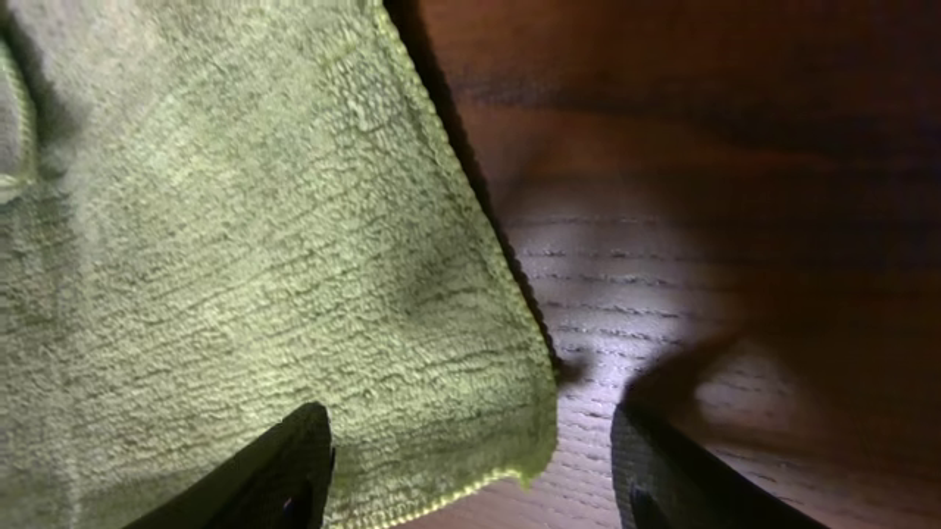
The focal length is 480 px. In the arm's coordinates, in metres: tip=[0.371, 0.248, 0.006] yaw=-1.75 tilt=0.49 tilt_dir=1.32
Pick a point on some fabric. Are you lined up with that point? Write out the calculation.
Fabric: pixel (253, 263)
Going straight down, the gripper lands at: (489, 405)
Gap right in the image: about -0.065 m
Gap up in the image: about 0.022 m
Image right, in the arm's axes = (cos(yaw), sin(yaw)) = (cos(-1.75), sin(-1.75)) = (-0.178, -0.984)
Image up, in the arm's axes = (-sin(yaw), cos(yaw)) = (0.984, -0.178)
Move = gap right * image right + gap up * image up = -0.065 * (-0.178, -0.984) + 0.022 * (0.984, -0.178) = (0.033, 0.060) m
New position = tip + move = (0.371, 0.248) + (0.033, 0.060) = (0.404, 0.308) m
Length of the move = sqrt(0.033^2 + 0.060^2) = 0.068 m
Lined up (within 0.02 m)? 0.068 >= 0.02, so no
